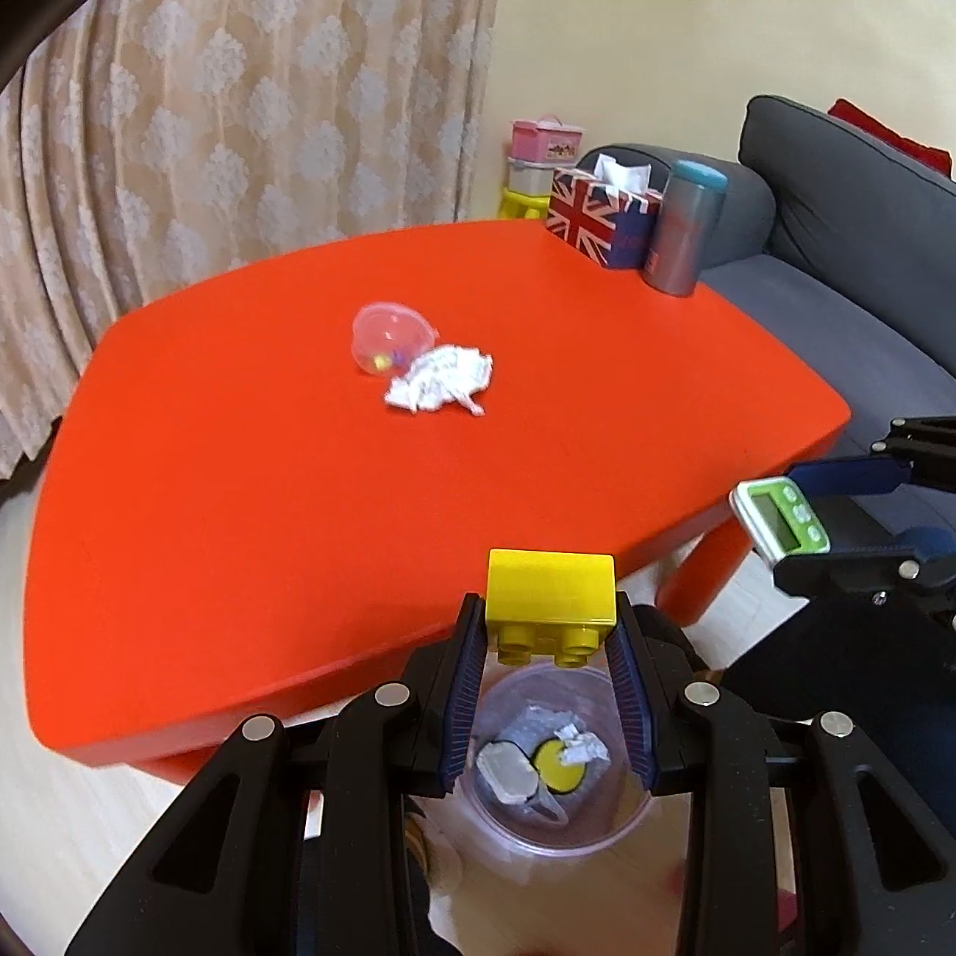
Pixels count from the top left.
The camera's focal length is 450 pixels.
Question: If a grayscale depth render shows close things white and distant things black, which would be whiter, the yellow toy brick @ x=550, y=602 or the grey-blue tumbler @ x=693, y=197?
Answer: the yellow toy brick

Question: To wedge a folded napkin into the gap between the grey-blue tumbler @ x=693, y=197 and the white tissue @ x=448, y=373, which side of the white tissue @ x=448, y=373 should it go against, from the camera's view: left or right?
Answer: right

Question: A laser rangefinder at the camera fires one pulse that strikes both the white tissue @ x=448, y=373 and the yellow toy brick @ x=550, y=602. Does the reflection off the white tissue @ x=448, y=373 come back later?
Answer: yes

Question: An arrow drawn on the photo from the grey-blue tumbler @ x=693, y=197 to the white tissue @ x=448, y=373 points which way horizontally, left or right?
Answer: left

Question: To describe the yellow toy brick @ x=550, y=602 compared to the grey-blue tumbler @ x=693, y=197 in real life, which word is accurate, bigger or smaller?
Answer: smaller

